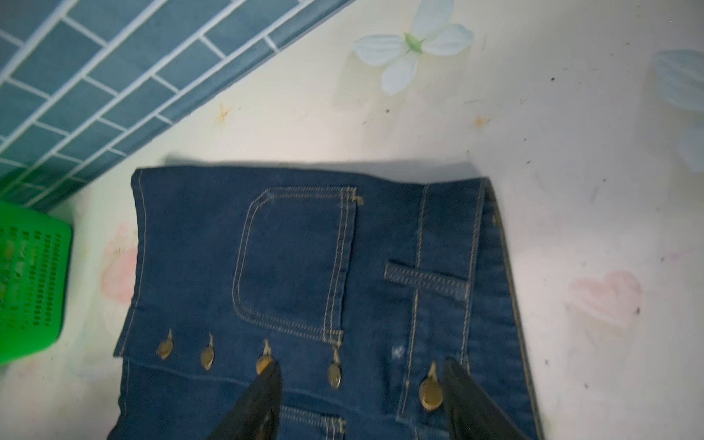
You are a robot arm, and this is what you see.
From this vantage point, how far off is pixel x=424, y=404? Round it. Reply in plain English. Roughly 18 centimetres.
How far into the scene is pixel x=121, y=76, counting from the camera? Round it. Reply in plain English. 32 centimetres or so.
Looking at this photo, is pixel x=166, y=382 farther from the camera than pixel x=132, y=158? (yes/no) No
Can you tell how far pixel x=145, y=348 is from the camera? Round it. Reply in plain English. I'd say 30 centimetres.
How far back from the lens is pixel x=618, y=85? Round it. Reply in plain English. I'd say 18 centimetres.
